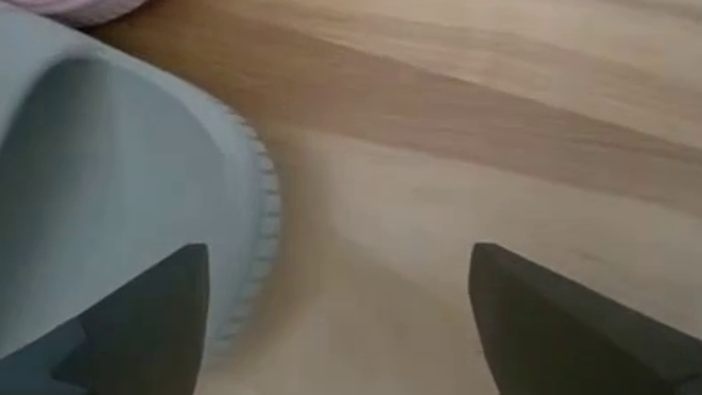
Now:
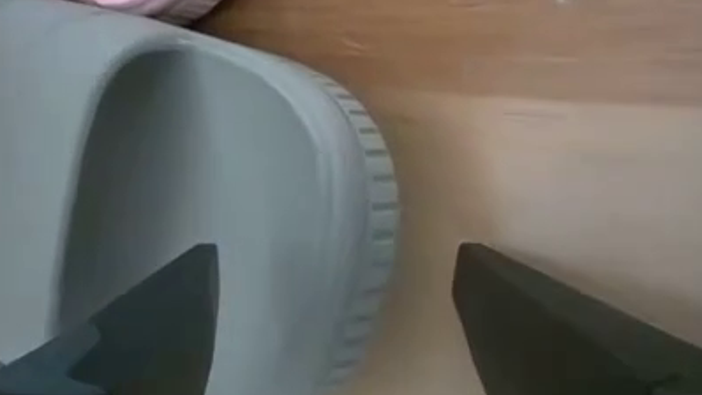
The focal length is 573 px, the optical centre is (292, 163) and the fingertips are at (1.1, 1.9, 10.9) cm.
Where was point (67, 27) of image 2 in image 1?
out of view
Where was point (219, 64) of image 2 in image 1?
[134, 80]
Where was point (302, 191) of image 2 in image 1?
[212, 199]
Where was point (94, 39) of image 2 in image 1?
[19, 40]
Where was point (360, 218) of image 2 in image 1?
[255, 222]
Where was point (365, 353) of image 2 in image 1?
[243, 329]
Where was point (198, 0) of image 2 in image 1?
[101, 12]
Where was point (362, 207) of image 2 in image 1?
[256, 213]
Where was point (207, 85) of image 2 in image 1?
[117, 96]
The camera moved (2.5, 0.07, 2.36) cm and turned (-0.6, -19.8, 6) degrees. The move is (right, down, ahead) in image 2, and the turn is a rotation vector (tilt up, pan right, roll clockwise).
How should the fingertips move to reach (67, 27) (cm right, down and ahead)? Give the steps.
In image 1: out of view, so can't triangulate
Depth by eye ≈ 13.0 cm
Right of the camera = (x - centre x) * depth / focal length = (67 - 292) * 13.0 / 573 = -5.1 cm
Down from the camera = (y - centre y) * depth / focal length = (27 - 163) * 13.0 / 573 = -3.1 cm
Offset = (right, down, depth) - fingertips = (-5.1, -3.1, 13.0) - (1.1, 1.9, 10.9) = (-6.2, -5.0, 2.1) cm
If I closed now, would that point be between the fingertips? no
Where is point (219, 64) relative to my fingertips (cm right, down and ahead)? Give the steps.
In image 1: (134, 80)
Lens distortion: small
Without the rotation = (134, 80) rotated by (0.6, 19.8, -6) degrees = (328, 83)
Shift in x = 328 - 219 = 109 px
Pixels from centre = 328 - 292 = 36 px
Depth = (focal length * move right - pixels from centre * move ahead) / shift = (573 * 2.5 - 36 * 2.36) / 109 = (1432.5 - 84.96) / 109 = 1347.54 / 109 = 12.4 cm
Right of the camera = (x - centre x) * depth / focal length = (219 - 292) * 12.4 / 573 = -1.6 cm
Down from the camera = (y - centre y) * depth / focal length = (64 - 163) * 12.4 / 573 = -2.1 cm
Offset = (right, down, depth) - fingertips = (-1.6, -2.1, 12.4) - (1.1, 1.9, 10.9) = (-2.7, -4.0, 1.5) cm
If I closed now, would that point be between the fingertips? no
